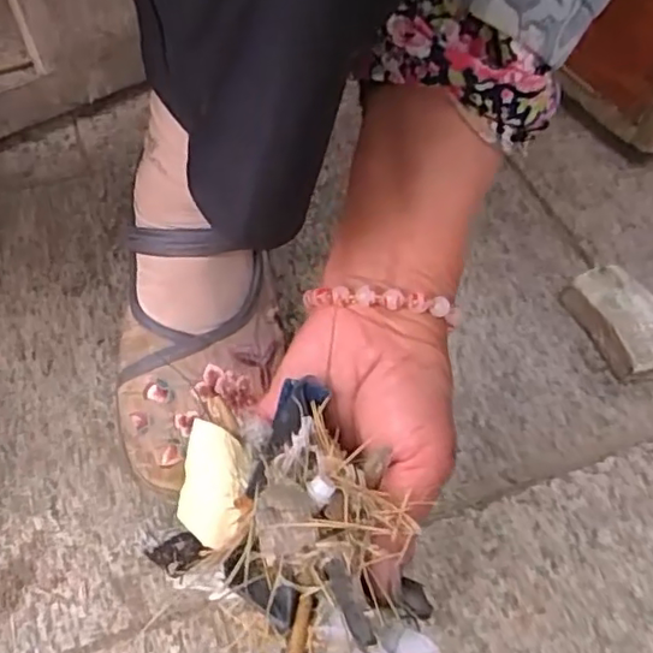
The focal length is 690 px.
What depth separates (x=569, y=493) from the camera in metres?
0.402

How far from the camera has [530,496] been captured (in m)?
0.399

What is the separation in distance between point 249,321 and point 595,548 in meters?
0.219

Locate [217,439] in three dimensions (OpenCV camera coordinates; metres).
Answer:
(-0.043, 0.043, 0.264)

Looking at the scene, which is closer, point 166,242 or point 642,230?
point 166,242

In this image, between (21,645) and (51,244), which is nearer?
(21,645)

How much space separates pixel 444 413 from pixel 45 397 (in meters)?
0.233

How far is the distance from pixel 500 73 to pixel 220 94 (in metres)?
0.102

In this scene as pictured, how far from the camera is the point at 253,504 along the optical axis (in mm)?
248

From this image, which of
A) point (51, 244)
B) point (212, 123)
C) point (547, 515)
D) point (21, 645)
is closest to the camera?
point (212, 123)

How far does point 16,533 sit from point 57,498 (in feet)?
0.085

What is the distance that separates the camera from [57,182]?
1.531 feet

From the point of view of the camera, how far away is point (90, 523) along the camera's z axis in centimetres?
35.0

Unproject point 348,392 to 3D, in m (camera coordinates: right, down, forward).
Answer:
(0.007, 0.026, 0.284)

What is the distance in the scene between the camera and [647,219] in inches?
20.95

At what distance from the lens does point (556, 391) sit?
0.442 metres

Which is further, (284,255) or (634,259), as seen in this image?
(634,259)

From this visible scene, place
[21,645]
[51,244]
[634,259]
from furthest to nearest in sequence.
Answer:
[634,259], [51,244], [21,645]

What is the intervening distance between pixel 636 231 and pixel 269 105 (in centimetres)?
40.1

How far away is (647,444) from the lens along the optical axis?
429 millimetres

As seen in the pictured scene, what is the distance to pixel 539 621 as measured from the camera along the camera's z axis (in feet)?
1.183

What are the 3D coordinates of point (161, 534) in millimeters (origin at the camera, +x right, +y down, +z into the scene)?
(-87, 108, 353)

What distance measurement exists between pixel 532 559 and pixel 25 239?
14.11 inches
